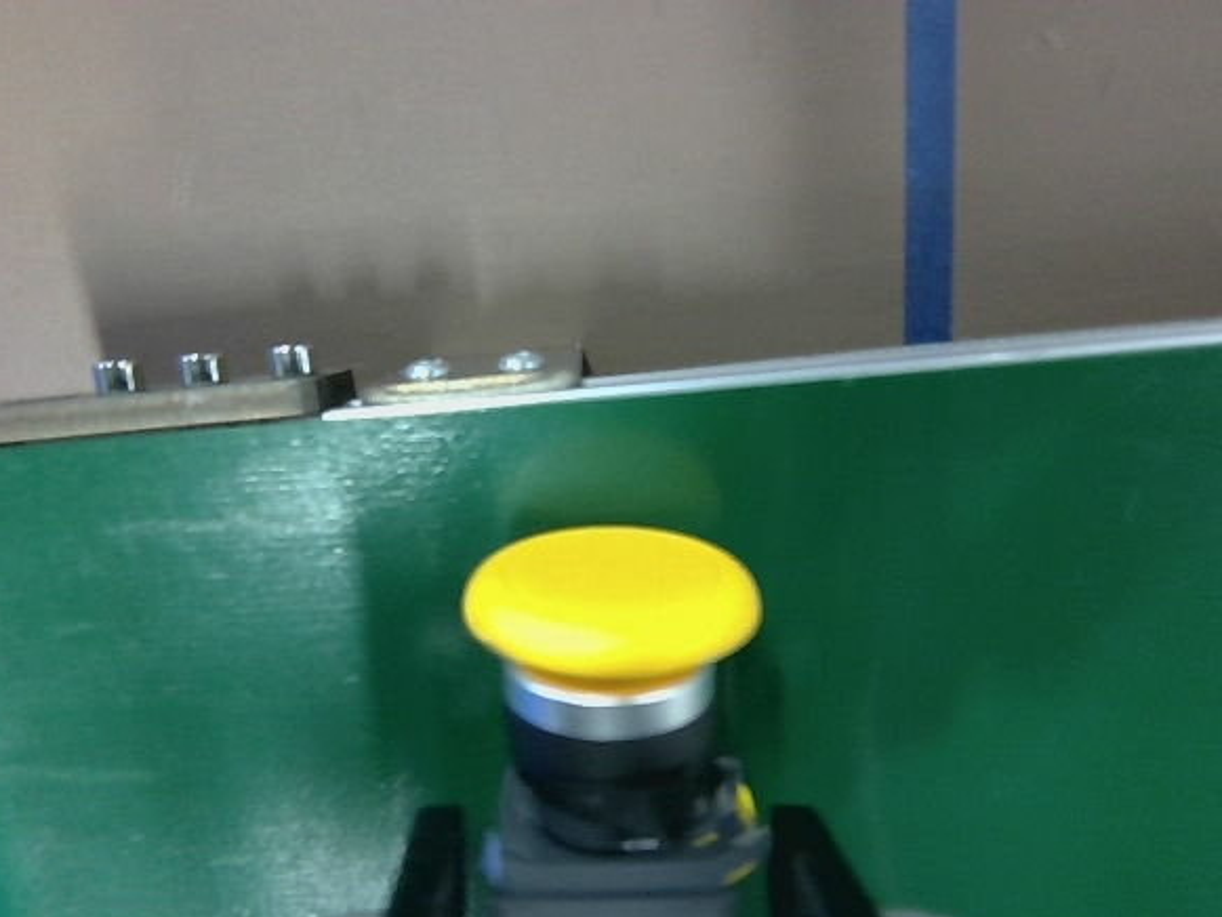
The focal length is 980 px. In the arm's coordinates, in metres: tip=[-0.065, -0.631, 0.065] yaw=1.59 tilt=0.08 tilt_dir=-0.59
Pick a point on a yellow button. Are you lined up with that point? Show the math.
Yellow button: at (613, 600)
Where the gripper would land: (630, 858)
Error right in the picture ~ -0.002 m
Error up in the picture ~ 0.051 m
Picture right, in the arm's axes = (cos(yaw), sin(yaw)) = (cos(1.59), sin(1.59)) = (-0.019, 1.000)
Picture up, in the arm's axes = (-sin(yaw), cos(yaw)) = (-1.000, -0.019)
Move = error right * picture right + error up * picture up = -0.002 * (-0.019, 1.000) + 0.051 * (-1.000, -0.019) = (-0.051, -0.003) m
New position = tip + move = (-0.065, -0.631) + (-0.051, -0.003) = (-0.116, -0.634) m
Length of the move = sqrt((-0.051)**2 + (-0.003)**2) = 0.051 m
Lined up (within 0.02 m)? 0.051 >= 0.02, so no
